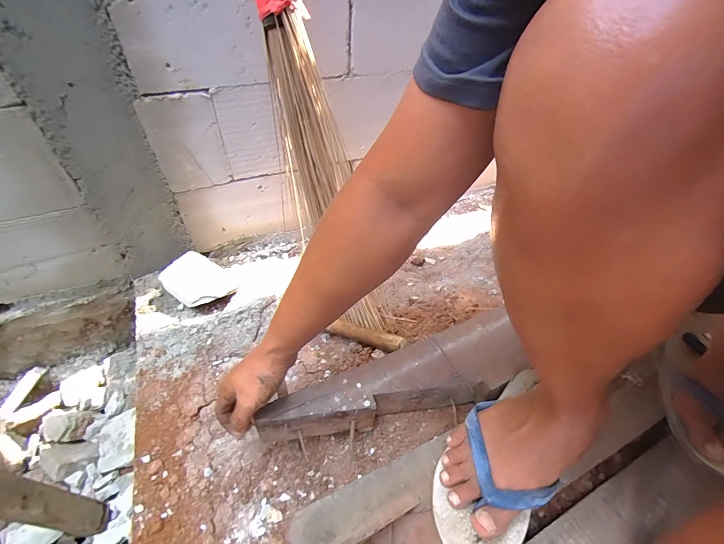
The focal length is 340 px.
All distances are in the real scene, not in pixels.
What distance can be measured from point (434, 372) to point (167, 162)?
0.697 m

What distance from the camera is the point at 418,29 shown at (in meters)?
0.785

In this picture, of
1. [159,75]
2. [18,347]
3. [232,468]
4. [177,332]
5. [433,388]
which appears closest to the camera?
[433,388]

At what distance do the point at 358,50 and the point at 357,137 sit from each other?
0.633 ft

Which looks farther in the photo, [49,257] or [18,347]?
[18,347]

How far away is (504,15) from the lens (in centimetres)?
16.9

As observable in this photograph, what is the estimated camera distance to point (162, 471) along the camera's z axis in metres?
0.561

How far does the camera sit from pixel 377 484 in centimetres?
38.1

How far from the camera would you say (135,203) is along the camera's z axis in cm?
76.8

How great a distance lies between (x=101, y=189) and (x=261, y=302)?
0.407 metres

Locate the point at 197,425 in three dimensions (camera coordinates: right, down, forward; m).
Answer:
(-0.286, 0.266, 0.593)

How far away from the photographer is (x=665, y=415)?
46.7cm

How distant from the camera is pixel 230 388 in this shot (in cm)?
40.3

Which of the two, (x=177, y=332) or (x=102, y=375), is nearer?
(x=177, y=332)

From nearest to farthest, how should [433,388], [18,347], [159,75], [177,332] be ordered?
[433,388]
[159,75]
[177,332]
[18,347]

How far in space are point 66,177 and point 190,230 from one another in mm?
254

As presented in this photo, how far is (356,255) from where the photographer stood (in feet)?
1.012

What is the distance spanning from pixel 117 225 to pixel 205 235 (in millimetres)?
187

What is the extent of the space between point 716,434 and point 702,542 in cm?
26.8

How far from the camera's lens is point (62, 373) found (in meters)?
0.948

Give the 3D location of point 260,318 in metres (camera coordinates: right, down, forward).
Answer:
(-0.230, 0.104, 0.769)

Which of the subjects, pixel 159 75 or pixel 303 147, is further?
pixel 159 75

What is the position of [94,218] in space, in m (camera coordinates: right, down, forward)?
(-0.588, -0.118, 0.750)
